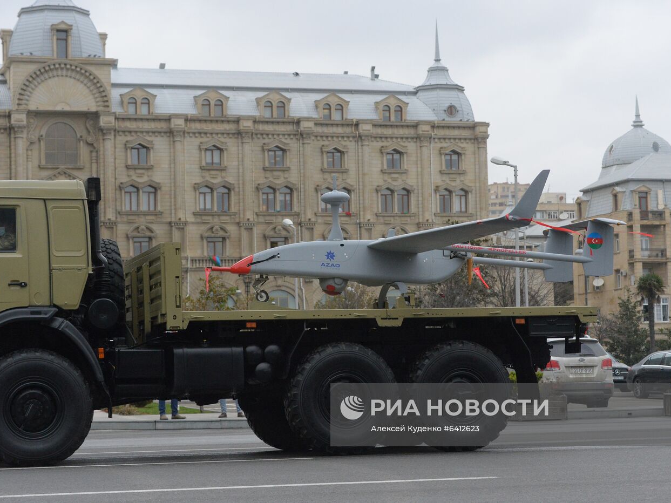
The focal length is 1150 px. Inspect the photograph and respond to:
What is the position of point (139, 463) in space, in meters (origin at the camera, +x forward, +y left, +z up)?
(13.74, 2.35, -2.53)

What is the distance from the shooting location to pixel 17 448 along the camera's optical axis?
42.6 ft

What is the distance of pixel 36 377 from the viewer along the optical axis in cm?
1315

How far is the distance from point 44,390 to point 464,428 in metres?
5.14

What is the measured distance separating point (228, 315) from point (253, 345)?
0.57 meters

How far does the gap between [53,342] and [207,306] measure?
46695 mm

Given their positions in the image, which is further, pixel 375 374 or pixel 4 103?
pixel 4 103

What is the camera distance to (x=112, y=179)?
7931cm

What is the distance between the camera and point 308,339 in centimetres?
1433

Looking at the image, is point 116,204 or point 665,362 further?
point 116,204

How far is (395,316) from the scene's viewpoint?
1445 centimetres

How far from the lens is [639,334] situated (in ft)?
223

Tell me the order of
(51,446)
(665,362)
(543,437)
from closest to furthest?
(51,446)
(543,437)
(665,362)

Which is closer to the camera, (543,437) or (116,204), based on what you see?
(543,437)

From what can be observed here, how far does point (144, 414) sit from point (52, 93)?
51768 millimetres

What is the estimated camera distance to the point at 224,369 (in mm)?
13908

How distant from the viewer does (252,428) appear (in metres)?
16.2

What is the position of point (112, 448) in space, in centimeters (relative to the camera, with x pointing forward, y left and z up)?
(1741, 338, -298)

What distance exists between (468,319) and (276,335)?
259 centimetres

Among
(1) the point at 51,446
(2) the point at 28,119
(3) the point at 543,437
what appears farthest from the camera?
(2) the point at 28,119

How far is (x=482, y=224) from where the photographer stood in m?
16.0

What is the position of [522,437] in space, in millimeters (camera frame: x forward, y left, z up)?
(17591, -2864, -2851)

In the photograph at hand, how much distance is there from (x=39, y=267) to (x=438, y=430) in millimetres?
5262
